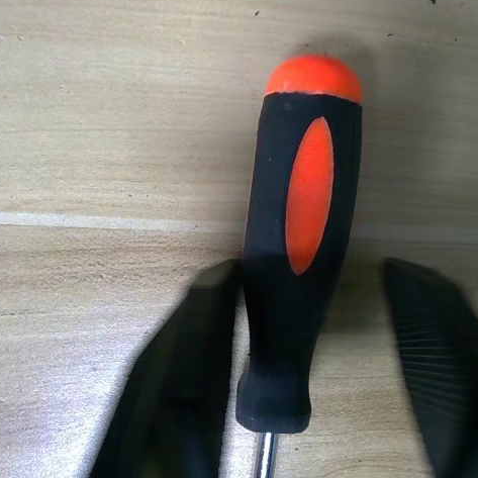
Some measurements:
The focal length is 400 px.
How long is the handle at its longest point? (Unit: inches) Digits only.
3.5

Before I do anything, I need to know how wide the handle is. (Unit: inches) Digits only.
1.0

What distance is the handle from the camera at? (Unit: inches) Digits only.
3.6

